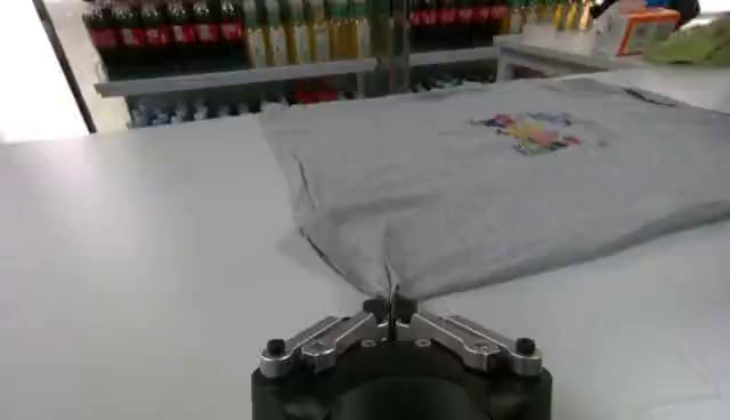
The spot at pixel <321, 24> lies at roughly 1245 millimeters from the camera.
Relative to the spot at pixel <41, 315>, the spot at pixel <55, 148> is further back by 203 millimeters.
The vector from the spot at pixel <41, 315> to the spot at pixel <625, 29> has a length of 1136 millimeters.
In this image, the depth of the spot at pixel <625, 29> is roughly 868 millimeters.
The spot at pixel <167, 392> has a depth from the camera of 177 millimeters.
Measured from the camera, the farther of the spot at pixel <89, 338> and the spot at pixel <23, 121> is the spot at pixel <23, 121>.
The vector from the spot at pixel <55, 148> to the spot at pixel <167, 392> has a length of 381 millimeters.
